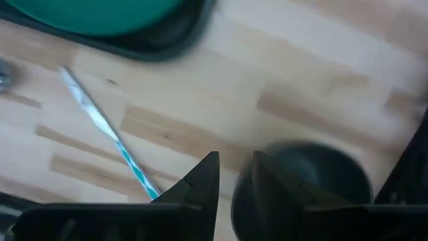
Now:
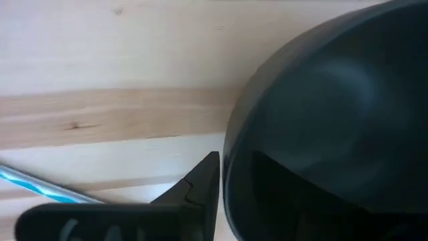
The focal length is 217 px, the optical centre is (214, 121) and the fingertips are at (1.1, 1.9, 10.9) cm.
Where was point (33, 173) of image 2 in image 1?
[131, 151]
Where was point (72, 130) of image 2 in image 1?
[163, 137]
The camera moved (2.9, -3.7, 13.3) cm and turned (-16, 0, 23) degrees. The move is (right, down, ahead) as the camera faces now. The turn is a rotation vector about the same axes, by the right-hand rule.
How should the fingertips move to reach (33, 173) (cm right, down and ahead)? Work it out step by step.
Same point in image 1: (131, 151)
Lens distortion: small
Without the rotation = (131, 151) rotated by (16, 0, -23) degrees = (139, 121)
Parallax in x = 139 - 33 = 106 px
Pixels from centre = 139 - 214 = -75 px
Depth = (focal length * move right - pixels from centre * move ahead) / parallax = (217 * 2.9 - (-75) * 13.3) / 106 = (629.3 - (-997.5)) / 106 = 1626.8 / 106 = 15.3 cm
Right of the camera: about -12.9 cm
Down from the camera: about 3.7 cm
From the fingertips = (right, down, depth) - fingertips = (-12.9, 3.7, 15.3) - (1.1, 1.9, 10.9) = (-14.0, 1.8, 4.4) cm
If I closed now, would that point be between the fingertips? no
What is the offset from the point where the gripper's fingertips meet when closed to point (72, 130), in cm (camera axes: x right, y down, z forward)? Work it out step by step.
Same point in image 1: (163, 137)
Lens distortion: small
Without the rotation = (163, 137) rotated by (16, 0, -23) degrees = (161, 96)
Parallax in x = 161 - 72 = 89 px
Pixels from centre = 161 - 214 = -53 px
Depth = (focal length * move right - pixels from centre * move ahead) / parallax = (217 * 2.9 - (-53) * 13.3) / 89 = (629.3 - (-704.9)) / 89 = 1334.2 / 89 = 15.0 cm
Right of the camera: about -10.0 cm
Down from the camera: about 0.6 cm
From the fingertips = (right, down, depth) - fingertips = (-10.0, 0.6, 15.0) - (1.1, 1.9, 10.9) = (-11.1, -1.3, 4.1) cm
If I closed now, would that point be between the fingertips? no
